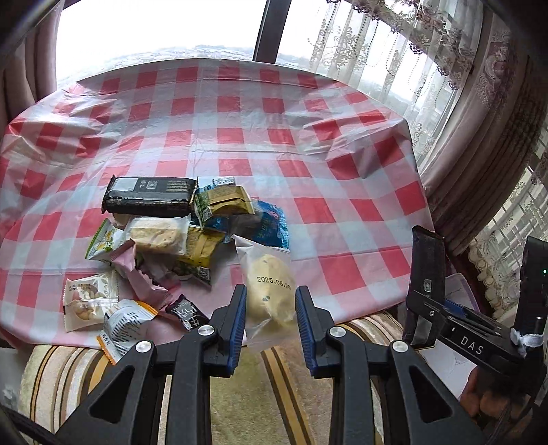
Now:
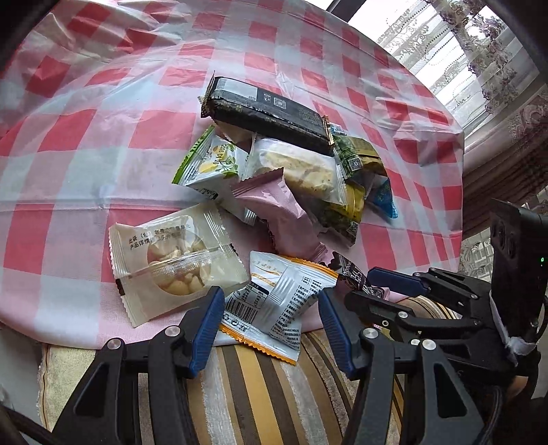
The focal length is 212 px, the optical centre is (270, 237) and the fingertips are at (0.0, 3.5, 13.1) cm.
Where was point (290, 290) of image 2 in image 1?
[118, 318]
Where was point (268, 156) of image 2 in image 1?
[131, 232]
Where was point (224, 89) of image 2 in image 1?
[113, 189]
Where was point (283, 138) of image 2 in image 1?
[150, 213]
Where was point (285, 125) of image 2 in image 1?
[149, 203]
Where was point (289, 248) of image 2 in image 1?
[138, 294]
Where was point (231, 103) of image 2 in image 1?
[114, 200]
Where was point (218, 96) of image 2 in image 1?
[108, 196]
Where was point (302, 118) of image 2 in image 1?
[168, 191]
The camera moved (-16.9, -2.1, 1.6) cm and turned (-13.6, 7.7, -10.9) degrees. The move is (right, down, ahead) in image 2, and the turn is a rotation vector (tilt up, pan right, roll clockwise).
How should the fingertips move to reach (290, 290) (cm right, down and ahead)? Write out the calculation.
Match in image 1: (118, 318)
Lens distortion: too large to triangulate
Depth ≈ 11.8 cm
Right of the camera = (x − centre x) × depth / focal length = (290 − 270) × 11.8 / 212 = 1.1 cm
Down from the camera = (y − centre y) × depth / focal length = (290 − 237) × 11.8 / 212 = 3.0 cm
Offset = (right, down, depth) − fingertips = (1.1, 3.0, 11.8) − (0.0, 3.5, 13.1) = (1.1, -0.5, -1.3) cm
Would closing now pinch that exact spot? yes
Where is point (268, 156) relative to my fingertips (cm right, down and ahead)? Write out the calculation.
Match in image 1: (131, 232)
Lens distortion: too large to triangulate
Depth ≈ 15.0 cm
Right of the camera ≈ -0.2 cm
Down from the camera ≈ -6.0 cm
Offset = (right, down, depth) − fingertips = (-0.2, -6.0, 15.0) − (0.0, 3.5, 13.1) = (-0.2, -9.5, 1.9) cm
Would closing now pinch that exact spot? no
